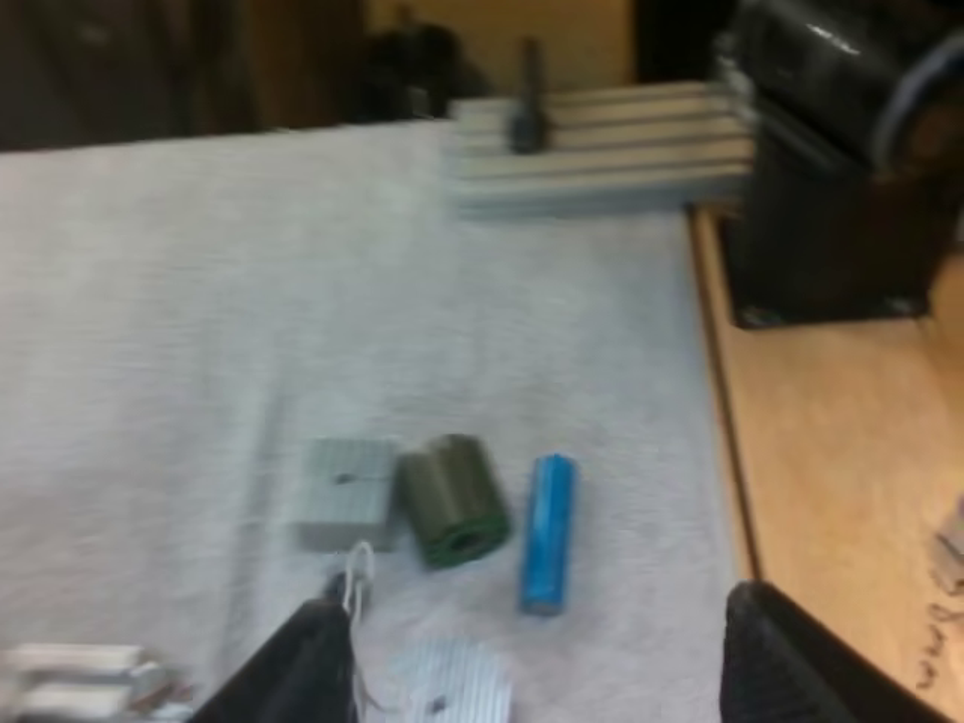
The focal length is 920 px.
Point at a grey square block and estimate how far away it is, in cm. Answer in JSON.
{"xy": [350, 491], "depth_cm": 36.4}
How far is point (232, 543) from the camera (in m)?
0.38
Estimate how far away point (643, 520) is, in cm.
37.2
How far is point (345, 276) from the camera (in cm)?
47.1
